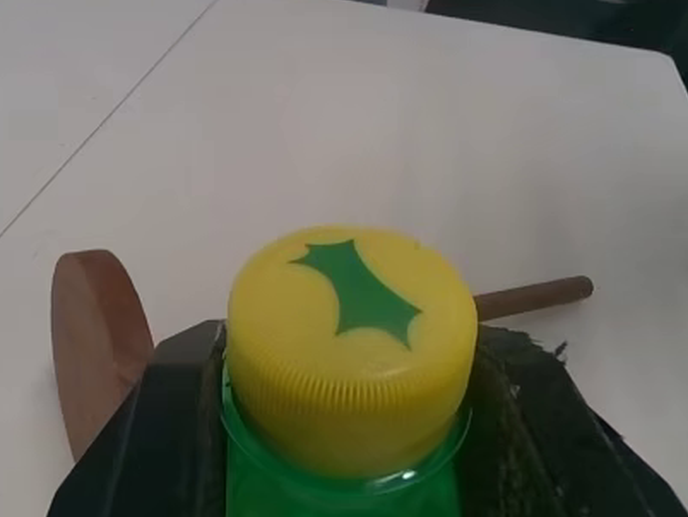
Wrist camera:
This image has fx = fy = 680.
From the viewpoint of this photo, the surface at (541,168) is 42.6 cm away.
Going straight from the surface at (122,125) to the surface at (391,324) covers 37.0 cm.
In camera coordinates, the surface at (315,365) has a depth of 7.0 cm.
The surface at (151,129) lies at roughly 40.8 cm from the camera.
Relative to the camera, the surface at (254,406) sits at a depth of 7.4 cm.
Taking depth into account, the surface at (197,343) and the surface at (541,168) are 37.6 cm apart.
